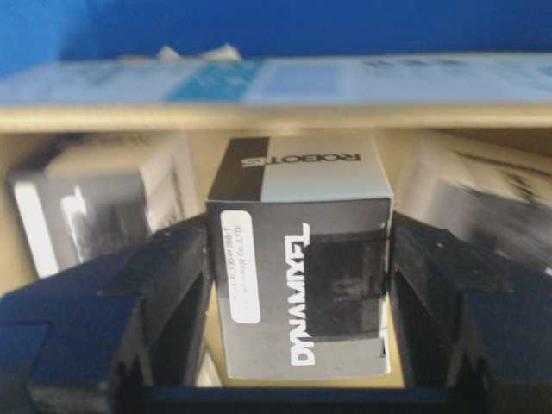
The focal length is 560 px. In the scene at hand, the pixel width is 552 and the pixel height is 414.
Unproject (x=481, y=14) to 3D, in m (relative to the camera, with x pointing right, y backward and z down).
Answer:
(0.073, -0.194, -0.070)

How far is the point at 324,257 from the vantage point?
0.140 meters

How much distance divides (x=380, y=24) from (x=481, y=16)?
35 millimetres

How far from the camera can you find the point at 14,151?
19.2 cm

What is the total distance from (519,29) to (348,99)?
0.091m

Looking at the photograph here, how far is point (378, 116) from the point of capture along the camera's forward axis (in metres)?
0.140

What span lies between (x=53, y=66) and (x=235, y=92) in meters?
0.091

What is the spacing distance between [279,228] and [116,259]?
4.5 cm

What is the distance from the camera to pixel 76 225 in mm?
183

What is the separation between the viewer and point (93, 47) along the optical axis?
0.212 m

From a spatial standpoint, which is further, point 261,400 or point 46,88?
point 46,88

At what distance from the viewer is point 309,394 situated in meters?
0.074

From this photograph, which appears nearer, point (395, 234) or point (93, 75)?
point (395, 234)

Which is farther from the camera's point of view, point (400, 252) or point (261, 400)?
point (400, 252)

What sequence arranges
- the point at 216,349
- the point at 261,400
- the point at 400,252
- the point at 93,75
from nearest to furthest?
the point at 261,400, the point at 400,252, the point at 93,75, the point at 216,349

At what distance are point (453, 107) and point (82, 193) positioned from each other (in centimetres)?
11.4

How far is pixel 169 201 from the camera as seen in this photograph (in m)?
0.191

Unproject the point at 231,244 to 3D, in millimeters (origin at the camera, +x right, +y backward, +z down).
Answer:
(-10, -140, 7)

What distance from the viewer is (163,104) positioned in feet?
0.483

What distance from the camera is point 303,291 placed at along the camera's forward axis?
144 millimetres

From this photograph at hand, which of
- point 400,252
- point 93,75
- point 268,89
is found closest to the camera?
point 400,252

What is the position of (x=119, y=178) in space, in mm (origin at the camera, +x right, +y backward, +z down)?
(-48, -174, -11)

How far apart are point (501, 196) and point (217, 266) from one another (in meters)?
0.085
